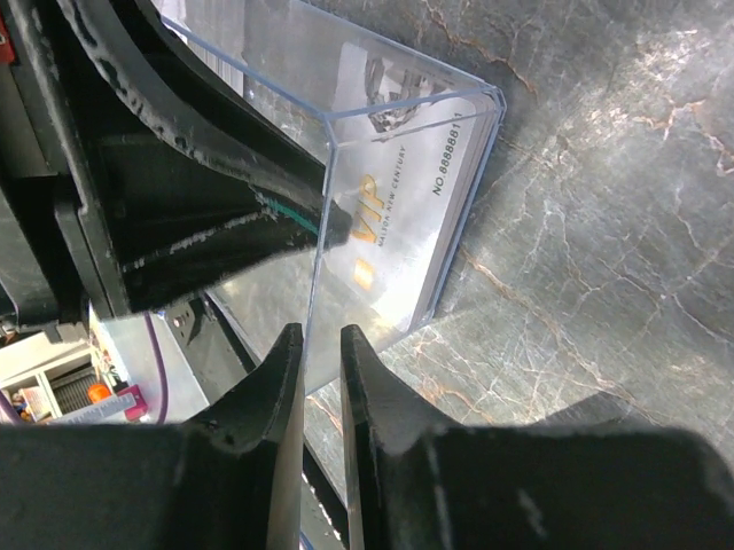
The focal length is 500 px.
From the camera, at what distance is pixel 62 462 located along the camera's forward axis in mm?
30

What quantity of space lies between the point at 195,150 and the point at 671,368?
13.0 cm

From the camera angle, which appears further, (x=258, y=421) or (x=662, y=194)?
(x=662, y=194)

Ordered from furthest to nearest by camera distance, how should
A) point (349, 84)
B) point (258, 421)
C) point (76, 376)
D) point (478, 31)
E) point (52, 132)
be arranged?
1. point (76, 376)
2. point (349, 84)
3. point (478, 31)
4. point (52, 132)
5. point (258, 421)

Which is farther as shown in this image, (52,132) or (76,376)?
(76,376)

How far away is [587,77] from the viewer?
0.122 meters

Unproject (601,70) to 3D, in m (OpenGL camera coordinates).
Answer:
(0.054, 0.048, -0.119)

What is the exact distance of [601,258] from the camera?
13.4 centimetres

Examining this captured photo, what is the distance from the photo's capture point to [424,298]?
177 millimetres

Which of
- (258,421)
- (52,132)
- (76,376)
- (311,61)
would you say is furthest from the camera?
(76,376)

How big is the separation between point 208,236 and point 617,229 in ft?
0.374

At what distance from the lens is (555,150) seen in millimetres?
134

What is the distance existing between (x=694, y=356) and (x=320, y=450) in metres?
0.232

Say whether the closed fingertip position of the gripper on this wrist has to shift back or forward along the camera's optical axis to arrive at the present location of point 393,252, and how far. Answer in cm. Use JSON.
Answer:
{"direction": "forward", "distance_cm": 2.1}

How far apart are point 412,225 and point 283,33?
103mm

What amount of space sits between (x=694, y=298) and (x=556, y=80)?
0.062 meters

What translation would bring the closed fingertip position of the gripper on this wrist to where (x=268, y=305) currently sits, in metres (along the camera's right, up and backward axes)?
(-0.047, -0.001, -0.151)

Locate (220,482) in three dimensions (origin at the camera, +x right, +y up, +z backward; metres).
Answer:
(-0.011, -0.016, -0.038)

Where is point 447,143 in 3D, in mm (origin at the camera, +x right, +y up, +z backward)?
(22, 37, -142)

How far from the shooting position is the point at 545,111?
0.132m

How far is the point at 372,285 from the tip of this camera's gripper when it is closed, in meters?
0.040

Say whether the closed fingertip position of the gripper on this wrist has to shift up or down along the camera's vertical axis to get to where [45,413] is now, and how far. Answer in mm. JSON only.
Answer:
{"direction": "down", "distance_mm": 910}

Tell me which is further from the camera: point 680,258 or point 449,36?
point 449,36

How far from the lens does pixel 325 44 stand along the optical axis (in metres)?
0.183

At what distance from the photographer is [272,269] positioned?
0.280 m

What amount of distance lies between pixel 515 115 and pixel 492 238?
3.8cm

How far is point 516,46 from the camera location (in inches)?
5.20
